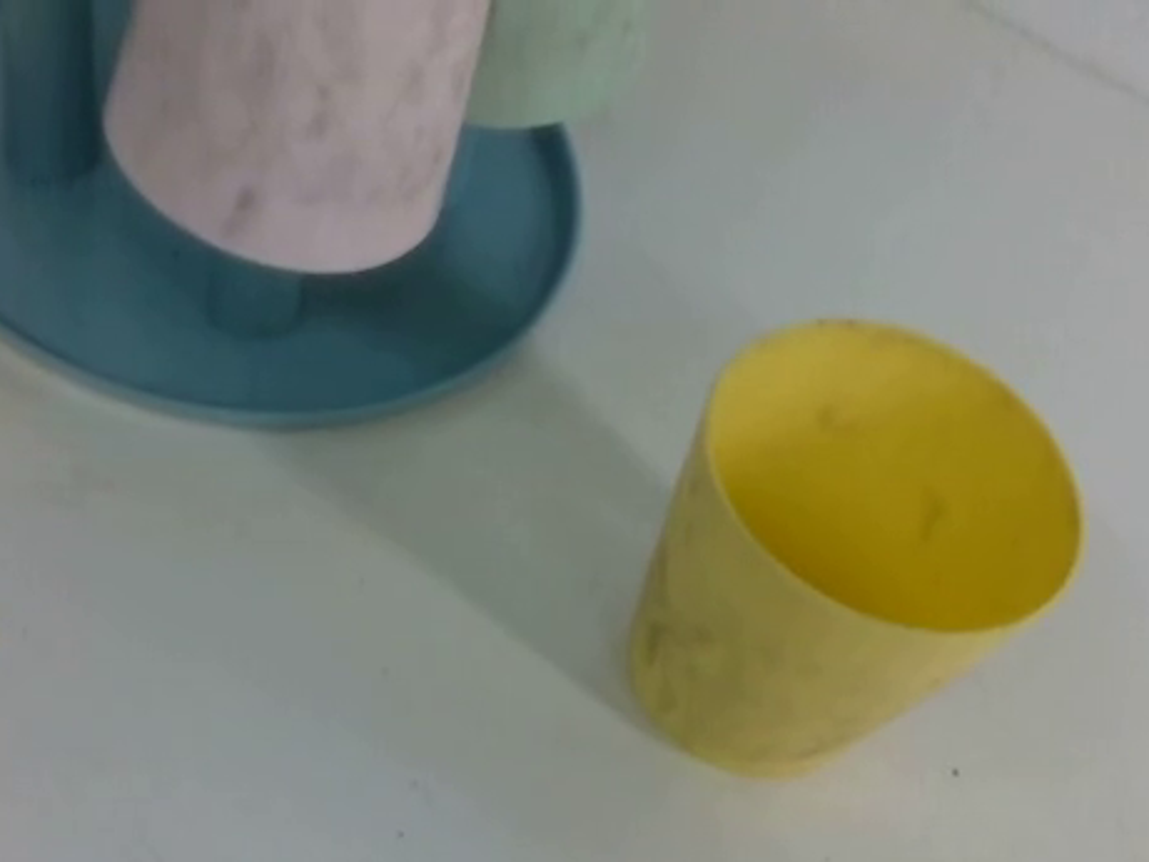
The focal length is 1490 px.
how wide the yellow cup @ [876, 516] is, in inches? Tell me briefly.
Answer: Width-wise, the yellow cup @ [876, 516] comes in at 3.9 inches.
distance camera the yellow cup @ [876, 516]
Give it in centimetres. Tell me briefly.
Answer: The camera is separated from the yellow cup @ [876, 516] by 34.0 centimetres.
